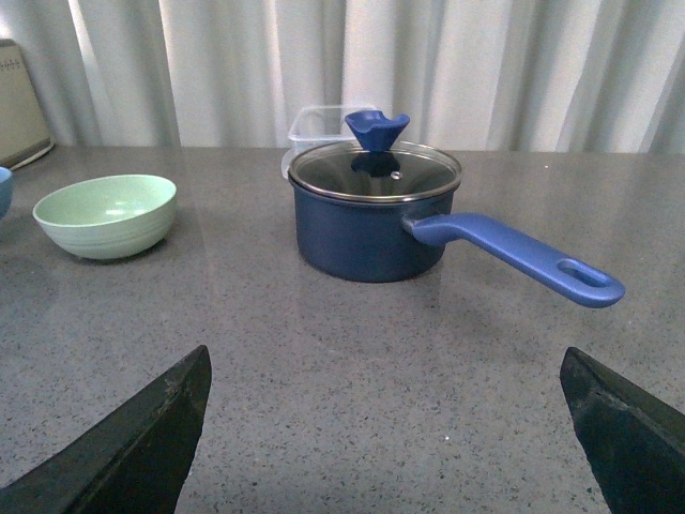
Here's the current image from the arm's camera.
[request] Any idea how far the point at (663, 375) is from the point at (422, 489)?
a) 2.4 inches
b) 8.1 inches
c) 4.4 inches
[reply] b
[request] Can you estimate how far the point at (277, 421) is from the point at (597, 138)?
a) 32.2 inches
b) 22.5 inches
[reply] a
[request] Can you see whether the point at (422, 489) or the point at (663, 375) is farther from the camera?
a) the point at (422, 489)
b) the point at (663, 375)
[reply] b
[request] Depth to the point at (560, 281), please.
a) 6.2 inches
b) 13.9 inches
c) 4.1 inches
d) 9.3 inches
[reply] d
[request] what depth is the point at (277, 421) at
a) 19.4 inches
b) 5.7 inches
c) 3.1 inches
d) 10.5 inches
[reply] d
[request] The point at (597, 138): more than 10 inches from the lens or not?
a) No
b) Yes
[reply] b
[request] Judging from the image, how far is the point at (149, 280) from the point at (560, 281)?
a) 1.6 inches
b) 13.7 inches
c) 3.3 inches
d) 6.8 inches
[reply] b
